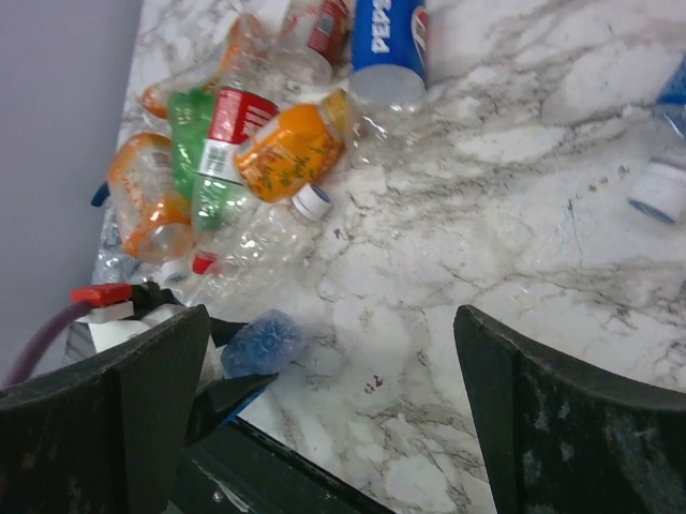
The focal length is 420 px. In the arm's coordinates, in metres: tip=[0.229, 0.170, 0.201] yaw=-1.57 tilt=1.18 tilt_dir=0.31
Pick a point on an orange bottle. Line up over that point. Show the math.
Orange bottle: at (298, 145)
Going straight down, the gripper lands at: (500, 328)
Error right in the picture: about -0.138 m
Error up in the picture: about 0.160 m
Picture right, in the arm's axes = (cos(yaw), sin(yaw)) = (cos(-1.57), sin(-1.57)) = (0.001, -1.000)
Picture up, in the arm's axes = (-sin(yaw), cos(yaw)) = (1.000, 0.001)
Move = error right * picture right + error up * picture up = -0.138 * (0.001, -1.000) + 0.160 * (1.000, 0.001) = (0.160, 0.138) m
Target = tip + move = (0.229, 0.170) + (0.160, 0.138) = (0.389, 0.308) m
Distance to move = sqrt(0.160^2 + 0.138^2) = 0.211 m
Lined up before moving (within 0.02 m)? 0.211 >= 0.02, so no
